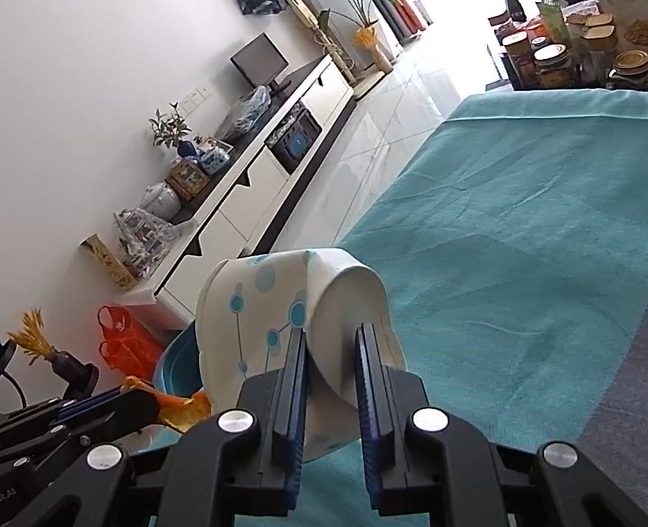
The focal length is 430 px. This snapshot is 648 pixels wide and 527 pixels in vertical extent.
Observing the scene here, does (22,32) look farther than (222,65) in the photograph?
No

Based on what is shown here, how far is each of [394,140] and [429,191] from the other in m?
2.019

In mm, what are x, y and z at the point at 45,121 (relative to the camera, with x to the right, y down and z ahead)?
(-1322, -645, 1622)

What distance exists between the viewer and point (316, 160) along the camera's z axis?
2.503 m

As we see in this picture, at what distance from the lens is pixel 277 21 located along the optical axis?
2.877m

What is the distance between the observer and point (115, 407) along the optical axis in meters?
0.183

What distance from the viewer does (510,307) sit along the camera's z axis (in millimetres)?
194

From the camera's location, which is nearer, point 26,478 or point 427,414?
point 427,414

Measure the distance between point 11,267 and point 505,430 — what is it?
1921 mm

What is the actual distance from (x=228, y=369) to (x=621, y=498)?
13.3 cm

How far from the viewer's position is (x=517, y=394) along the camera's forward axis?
164mm

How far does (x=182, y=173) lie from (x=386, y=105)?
137.8 centimetres

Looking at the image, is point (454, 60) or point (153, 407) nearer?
point (153, 407)

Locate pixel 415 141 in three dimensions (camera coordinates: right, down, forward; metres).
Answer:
(0.458, -0.606, 2.049)

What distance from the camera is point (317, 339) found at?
0.381ft

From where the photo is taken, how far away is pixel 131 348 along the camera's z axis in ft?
5.178

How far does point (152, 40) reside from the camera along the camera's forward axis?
2.098 metres

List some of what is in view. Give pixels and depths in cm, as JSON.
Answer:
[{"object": "bin", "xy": [176, 367], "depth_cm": 48.1}, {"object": "white paper cup", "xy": [277, 319], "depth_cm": 14.0}, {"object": "peel", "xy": [180, 405], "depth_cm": 20.5}]
